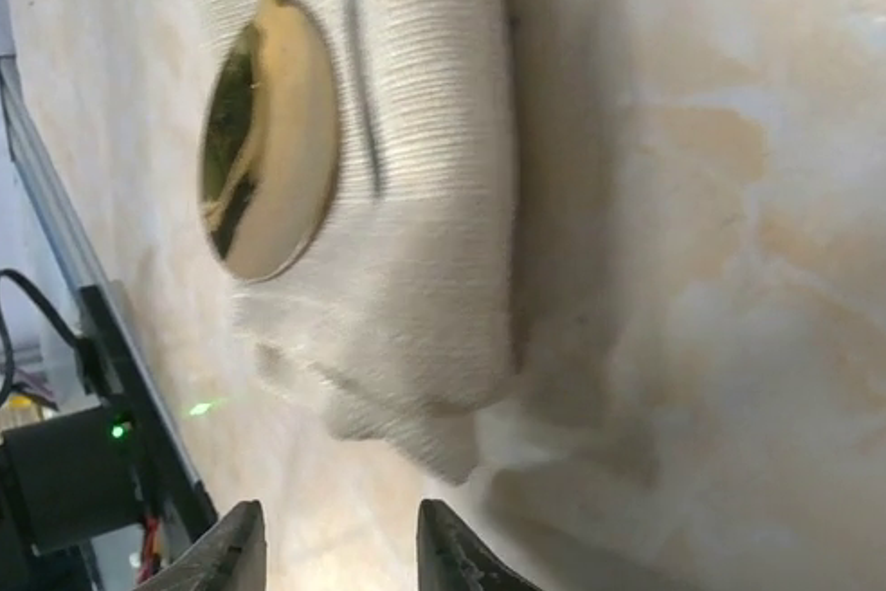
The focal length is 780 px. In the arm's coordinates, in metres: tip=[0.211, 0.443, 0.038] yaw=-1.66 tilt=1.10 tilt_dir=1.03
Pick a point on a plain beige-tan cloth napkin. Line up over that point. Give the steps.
Plain beige-tan cloth napkin: at (375, 330)
Where the gripper would land: (435, 486)
Offset right in the image ~ 0.024 m, after correcting for the viewing angle (in raw pixels, the point is left of the landing spot)
Offset up in the image ~ 0.047 m
Image right, in the arm's axes = (cos(yaw), sin(yaw)) = (cos(-1.66), sin(-1.66)) = (-0.089, -0.996)
Image up, in the arm's axes = (-sin(yaw), cos(yaw)) = (0.996, -0.089)
Move = offset right * image right + offset up * image up = 0.024 * (-0.089, -0.996) + 0.047 * (0.996, -0.089) = (0.045, -0.028) m
New position = tip + move = (0.211, 0.443) + (0.045, -0.028) = (0.256, 0.415) m
Length of the move = sqrt(0.045**2 + (-0.028)**2) = 0.053 m
Lined up already (within 0.02 m)? 0.053 >= 0.02, so no
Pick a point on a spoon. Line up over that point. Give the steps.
Spoon: at (274, 107)
Where the gripper would land: (435, 486)
Offset right in the image ~ -0.013 m
Offset up in the image ~ 0.073 m
Image right, in the arm's axes = (cos(yaw), sin(yaw)) = (cos(-1.66), sin(-1.66)) = (-0.089, -0.996)
Image up, in the arm's axes = (-sin(yaw), cos(yaw)) = (0.996, -0.089)
Move = offset right * image right + offset up * image up = -0.013 * (-0.089, -0.996) + 0.073 * (0.996, -0.089) = (0.074, 0.006) m
New position = tip + move = (0.211, 0.443) + (0.074, 0.006) = (0.285, 0.449) m
Length of the move = sqrt(0.074**2 + 0.006**2) = 0.074 m
Lined up already (within 0.02 m)? 0.074 >= 0.02, so no
